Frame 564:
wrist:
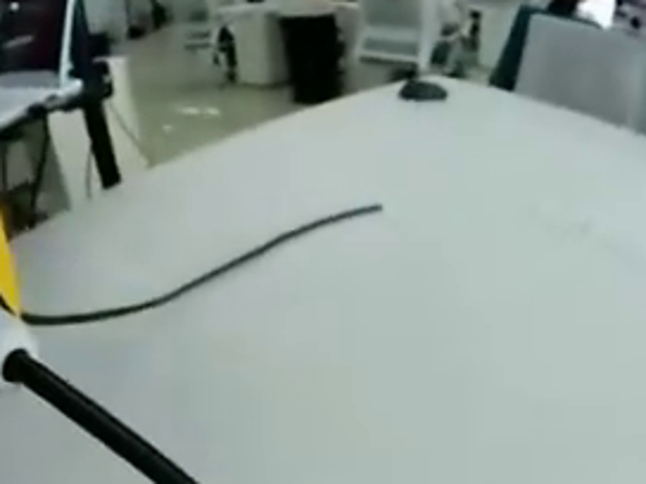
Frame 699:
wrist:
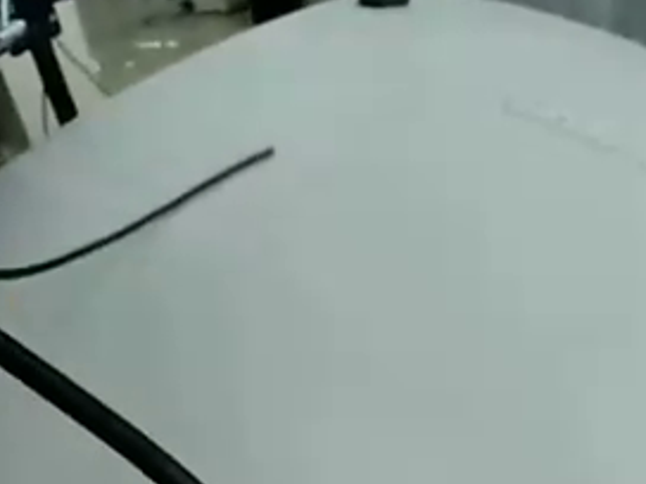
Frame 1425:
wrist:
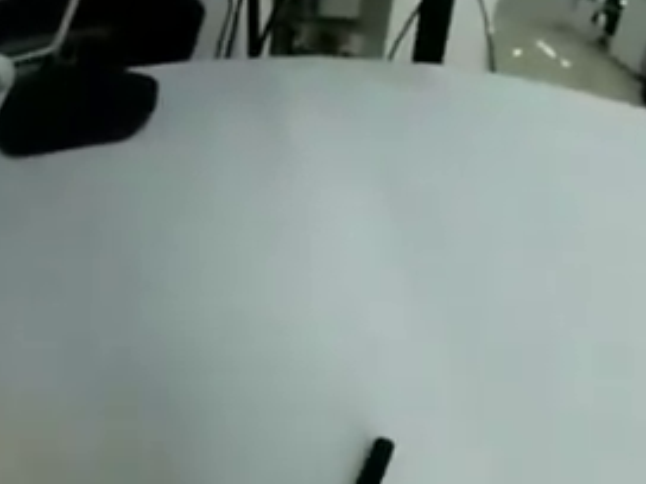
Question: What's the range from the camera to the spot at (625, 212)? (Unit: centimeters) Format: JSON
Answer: {"estimate_cm": 27}

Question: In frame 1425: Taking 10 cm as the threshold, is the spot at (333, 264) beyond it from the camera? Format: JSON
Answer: {"estimate": true}

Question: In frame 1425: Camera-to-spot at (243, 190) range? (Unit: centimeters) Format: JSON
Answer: {"estimate_cm": 23}

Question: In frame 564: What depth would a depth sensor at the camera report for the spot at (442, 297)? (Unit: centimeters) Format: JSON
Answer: {"estimate_cm": 40}

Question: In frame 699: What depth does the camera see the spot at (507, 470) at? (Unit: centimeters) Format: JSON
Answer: {"estimate_cm": 21}

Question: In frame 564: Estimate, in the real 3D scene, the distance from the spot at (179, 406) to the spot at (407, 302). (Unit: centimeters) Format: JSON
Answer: {"estimate_cm": 19}

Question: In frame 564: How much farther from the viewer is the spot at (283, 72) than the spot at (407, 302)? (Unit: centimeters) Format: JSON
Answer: {"estimate_cm": 376}

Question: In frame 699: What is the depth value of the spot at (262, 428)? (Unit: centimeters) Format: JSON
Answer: {"estimate_cm": 24}

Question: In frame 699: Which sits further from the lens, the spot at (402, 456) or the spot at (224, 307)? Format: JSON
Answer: {"estimate": "spot at (224, 307)"}

